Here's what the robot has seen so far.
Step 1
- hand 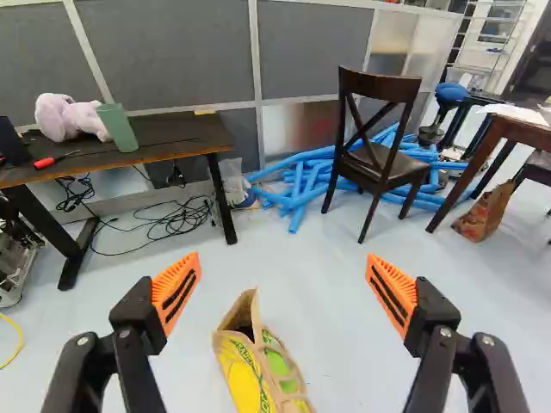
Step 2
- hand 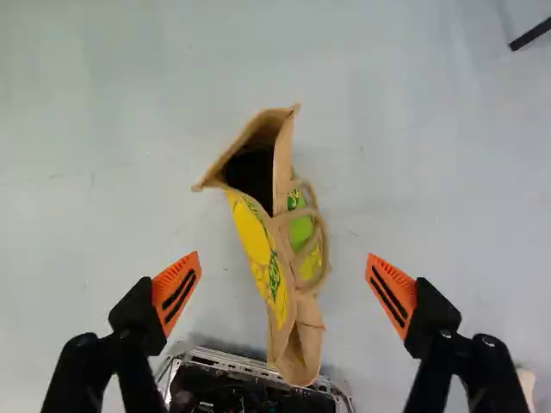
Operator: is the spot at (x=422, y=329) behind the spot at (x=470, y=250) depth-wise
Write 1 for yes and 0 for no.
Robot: 0
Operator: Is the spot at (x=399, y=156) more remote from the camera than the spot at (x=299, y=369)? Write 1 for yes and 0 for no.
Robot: 1
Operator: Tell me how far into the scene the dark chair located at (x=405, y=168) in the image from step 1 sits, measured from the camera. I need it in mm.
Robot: Seen from the camera, the dark chair located at (x=405, y=168) in the image from step 1 lies at a depth of 1172 millimeters.
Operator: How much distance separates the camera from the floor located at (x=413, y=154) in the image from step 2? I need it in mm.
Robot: As far as I can tell, the floor located at (x=413, y=154) in the image from step 2 is 629 millimeters from the camera.
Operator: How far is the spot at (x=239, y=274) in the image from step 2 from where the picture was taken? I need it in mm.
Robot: The spot at (x=239, y=274) in the image from step 2 is at a depth of 663 millimeters.
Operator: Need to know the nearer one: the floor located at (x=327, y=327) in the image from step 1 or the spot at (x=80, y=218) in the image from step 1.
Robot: Of the floor located at (x=327, y=327) in the image from step 1 and the spot at (x=80, y=218) in the image from step 1, the one in front from the camera's view is the floor located at (x=327, y=327) in the image from step 1.
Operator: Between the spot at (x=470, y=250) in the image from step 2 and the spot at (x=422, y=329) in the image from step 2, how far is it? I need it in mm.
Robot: Measured point to point, the spot at (x=422, y=329) in the image from step 2 and the spot at (x=470, y=250) in the image from step 2 are 769 millimeters apart.
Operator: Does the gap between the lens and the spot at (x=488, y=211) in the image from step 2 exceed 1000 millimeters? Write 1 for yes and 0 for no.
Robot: 0
